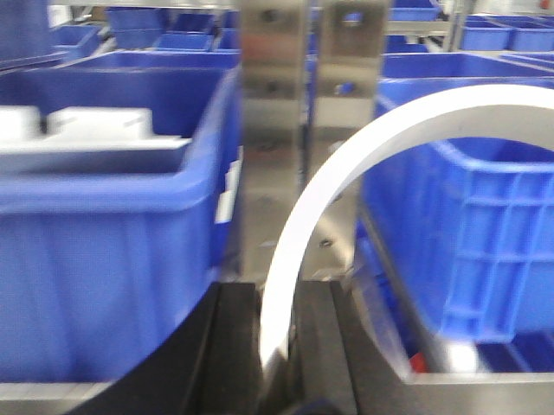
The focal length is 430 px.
I need the actual distance from point x=202, y=61 to point x=97, y=309, not the on-screen one.
(A) 0.417 meters
(B) 0.690 meters
B
Which one's nearer, point x=394, y=144 or point x=97, y=309?
(A) point x=97, y=309
(B) point x=394, y=144
B
Need the closer of point x=504, y=336 and point x=536, y=72 to the camera.
(A) point x=536, y=72
(B) point x=504, y=336
B
Give me the direct distance from point x=536, y=72 to point x=394, y=144.
(A) 0.431 meters
(B) 0.887 meters
(C) 3.752 meters
(D) 1.824 meters
B
